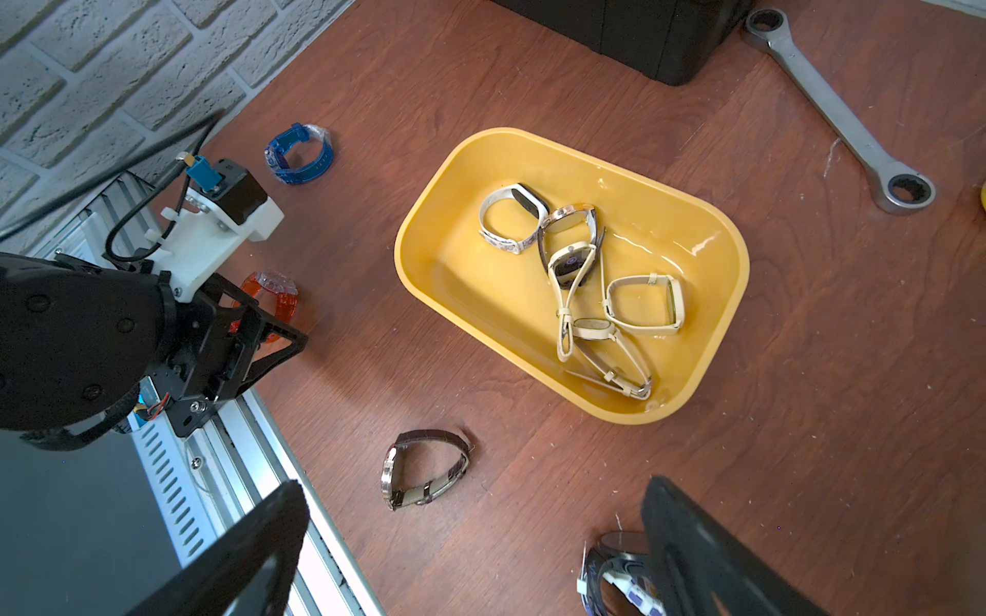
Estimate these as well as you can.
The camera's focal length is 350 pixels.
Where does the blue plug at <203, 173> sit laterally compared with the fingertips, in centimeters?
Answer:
18.0 centimeters left
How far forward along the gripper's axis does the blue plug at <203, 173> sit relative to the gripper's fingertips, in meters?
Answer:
0.171 meters
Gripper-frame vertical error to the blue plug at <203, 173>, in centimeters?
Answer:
5.8 centimeters up
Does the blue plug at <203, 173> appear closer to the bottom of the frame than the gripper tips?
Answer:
No
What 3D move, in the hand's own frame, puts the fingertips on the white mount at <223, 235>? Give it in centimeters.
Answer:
17.6 centimeters left; 2.2 centimeters up; 16.6 centimeters forward
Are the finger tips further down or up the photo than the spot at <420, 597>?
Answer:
Up
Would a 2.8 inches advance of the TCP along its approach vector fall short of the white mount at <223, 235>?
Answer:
Yes
